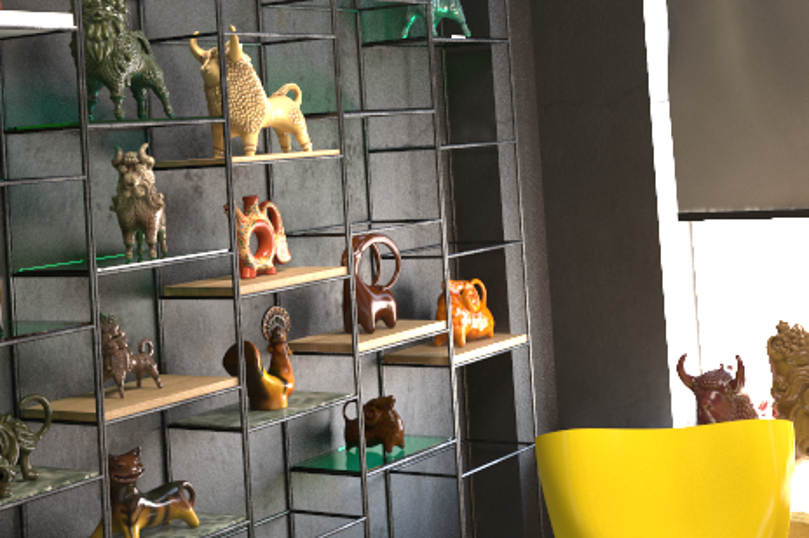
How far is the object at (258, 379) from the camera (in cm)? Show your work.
Edge pixels: (271, 306), (280, 408)
Actual size ≈ 27.7 cm
Size in the image = sqrt((280 - 271)^2 + (408 - 306)^2) = 102 px
Focal length ≈ 1540 px
Depth = focal length * actual size / size in the image = 1540 * 27.7 / 102 = 418.2 cm
